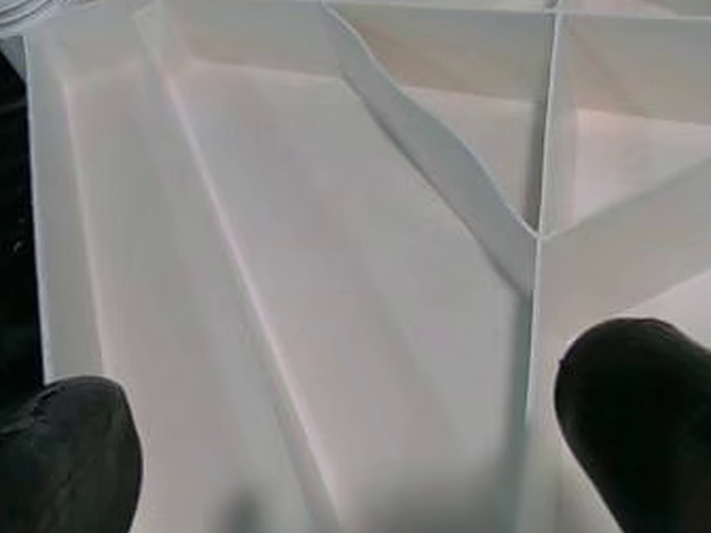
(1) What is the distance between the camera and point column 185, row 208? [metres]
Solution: Approximately 0.263 m.
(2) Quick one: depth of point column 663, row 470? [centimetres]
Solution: Approximately 8.7 cm.
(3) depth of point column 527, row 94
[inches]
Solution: Approximately 9.7 in.
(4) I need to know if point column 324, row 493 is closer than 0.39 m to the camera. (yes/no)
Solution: Yes.
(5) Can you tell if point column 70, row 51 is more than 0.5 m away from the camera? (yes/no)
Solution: No.
